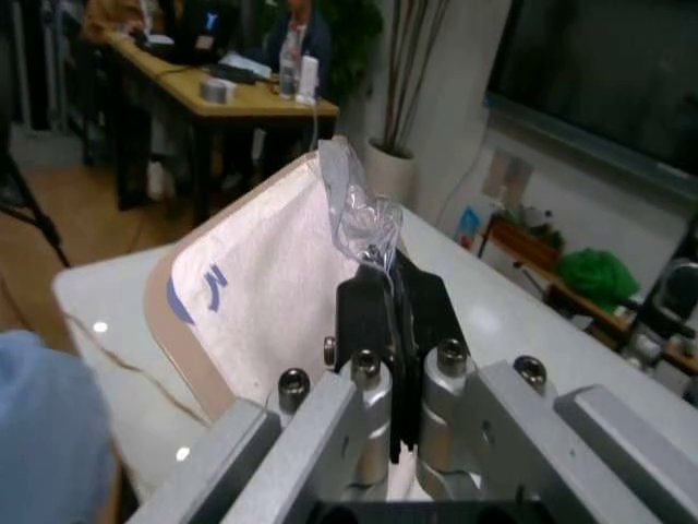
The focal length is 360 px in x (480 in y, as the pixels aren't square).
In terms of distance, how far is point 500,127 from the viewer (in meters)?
2.260

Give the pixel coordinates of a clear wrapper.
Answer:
(356, 206)

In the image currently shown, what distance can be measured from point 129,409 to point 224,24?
164.6cm

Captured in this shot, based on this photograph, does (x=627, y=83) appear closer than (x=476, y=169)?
Yes

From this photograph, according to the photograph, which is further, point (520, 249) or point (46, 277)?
point (520, 249)

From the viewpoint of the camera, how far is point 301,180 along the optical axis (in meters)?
0.182

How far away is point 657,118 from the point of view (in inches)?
67.19

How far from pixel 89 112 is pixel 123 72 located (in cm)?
29.2

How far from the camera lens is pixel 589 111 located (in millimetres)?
1878

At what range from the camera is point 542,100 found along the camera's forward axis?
6.603 feet

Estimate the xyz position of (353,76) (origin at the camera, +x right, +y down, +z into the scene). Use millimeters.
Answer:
(58, -1059, 2706)

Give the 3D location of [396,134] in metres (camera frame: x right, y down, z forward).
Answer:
(0.366, -0.690, 2.575)

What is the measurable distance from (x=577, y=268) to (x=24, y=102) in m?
3.412

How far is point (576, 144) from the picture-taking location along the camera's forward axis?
1925 millimetres

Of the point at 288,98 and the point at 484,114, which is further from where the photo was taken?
the point at 484,114

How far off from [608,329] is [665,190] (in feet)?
2.036

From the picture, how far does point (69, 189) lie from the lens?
6.942 feet

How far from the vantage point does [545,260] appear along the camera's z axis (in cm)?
195.0
